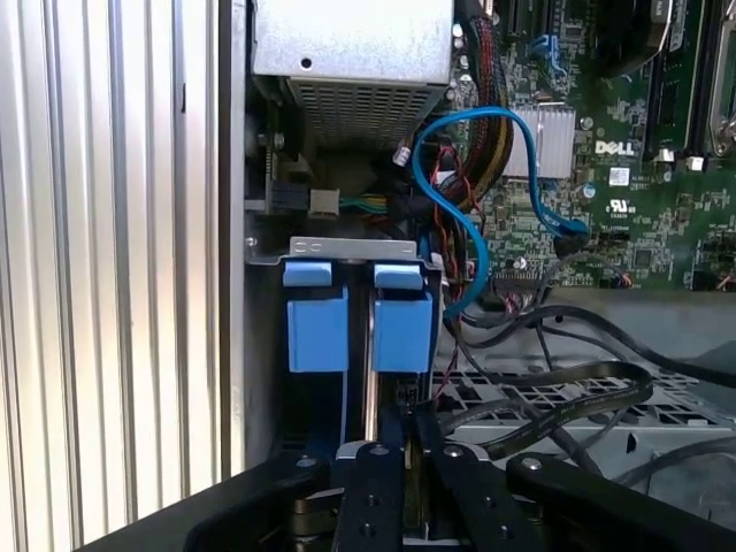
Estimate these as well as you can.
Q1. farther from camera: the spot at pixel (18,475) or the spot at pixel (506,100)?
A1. spot at pixel (18,475)

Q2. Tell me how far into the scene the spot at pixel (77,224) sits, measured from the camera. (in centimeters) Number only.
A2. 30.0

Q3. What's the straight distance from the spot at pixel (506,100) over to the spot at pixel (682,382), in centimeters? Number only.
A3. 22.4

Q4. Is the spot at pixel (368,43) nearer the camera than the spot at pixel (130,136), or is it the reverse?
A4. spot at pixel (368,43)

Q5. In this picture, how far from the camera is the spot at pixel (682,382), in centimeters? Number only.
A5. 29.8

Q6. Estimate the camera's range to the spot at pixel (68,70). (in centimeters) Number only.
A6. 28.9

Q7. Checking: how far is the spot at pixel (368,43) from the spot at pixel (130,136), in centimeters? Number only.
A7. 22.3

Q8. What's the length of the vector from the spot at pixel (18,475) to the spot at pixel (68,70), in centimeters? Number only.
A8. 27.9

